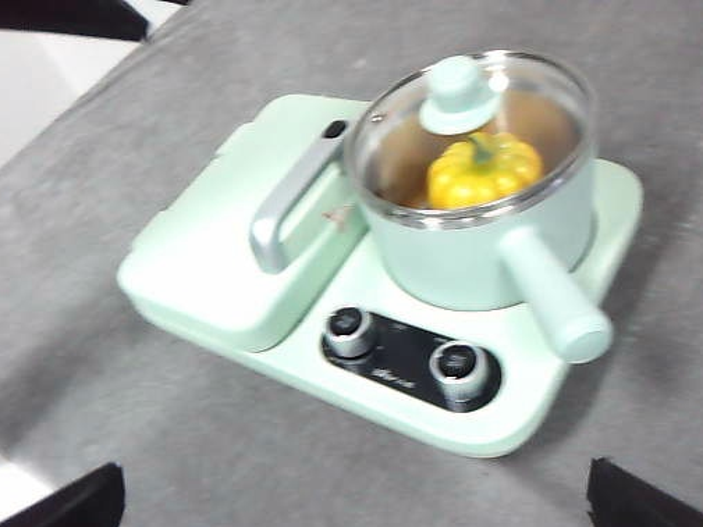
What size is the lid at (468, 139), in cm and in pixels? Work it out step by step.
Real size ≈ 15.4 cm
Opposite edges: (354, 183), (591, 92)
Size in pixels = √((591 - 354)² + (183 - 92)²) = 254 px
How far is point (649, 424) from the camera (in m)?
0.401
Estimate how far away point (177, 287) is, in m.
0.476
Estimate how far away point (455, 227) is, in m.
0.362
